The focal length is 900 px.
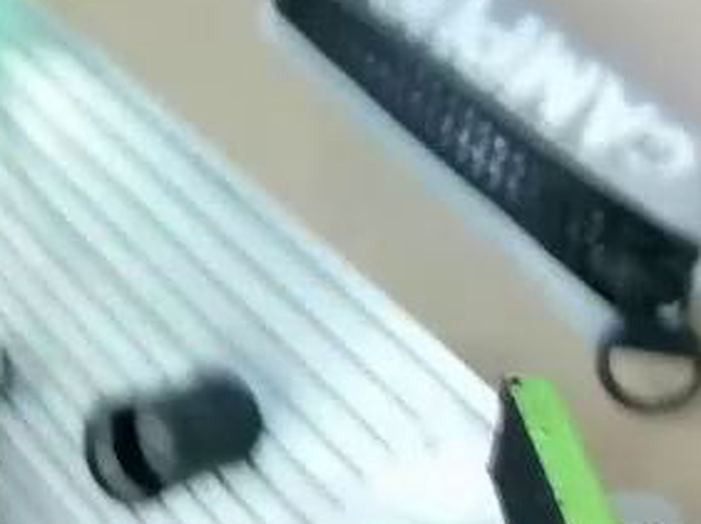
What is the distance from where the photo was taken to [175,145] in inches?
25.46

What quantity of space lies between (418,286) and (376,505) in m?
0.222

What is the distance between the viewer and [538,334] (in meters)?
0.393

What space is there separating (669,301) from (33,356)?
1.913ft

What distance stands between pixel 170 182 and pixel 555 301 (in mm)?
353

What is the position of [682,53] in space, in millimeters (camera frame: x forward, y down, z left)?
(352, -82, -139)

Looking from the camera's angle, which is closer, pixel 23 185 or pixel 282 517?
pixel 282 517

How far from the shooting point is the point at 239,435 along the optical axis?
622 mm

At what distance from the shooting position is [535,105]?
340 mm

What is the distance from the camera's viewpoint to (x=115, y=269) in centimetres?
68.6

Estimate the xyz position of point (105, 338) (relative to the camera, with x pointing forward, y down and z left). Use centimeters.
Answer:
(69.8, 6.3, 19.1)

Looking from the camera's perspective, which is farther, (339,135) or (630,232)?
(339,135)

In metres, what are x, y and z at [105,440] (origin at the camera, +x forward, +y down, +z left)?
(0.589, 0.123, 0.161)

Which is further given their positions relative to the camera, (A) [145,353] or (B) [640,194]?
(A) [145,353]

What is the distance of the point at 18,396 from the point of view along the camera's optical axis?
2.462ft

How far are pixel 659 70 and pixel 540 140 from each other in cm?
7.6

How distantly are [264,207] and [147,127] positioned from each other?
0.119m

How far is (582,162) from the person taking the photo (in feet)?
1.065

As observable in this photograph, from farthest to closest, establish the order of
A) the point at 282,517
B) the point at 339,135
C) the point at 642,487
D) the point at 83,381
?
the point at 83,381 → the point at 282,517 → the point at 339,135 → the point at 642,487

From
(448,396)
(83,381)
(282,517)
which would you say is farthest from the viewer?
(83,381)

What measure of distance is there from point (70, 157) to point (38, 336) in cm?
15.6

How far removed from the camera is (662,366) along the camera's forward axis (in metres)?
0.368

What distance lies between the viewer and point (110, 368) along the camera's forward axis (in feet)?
2.285
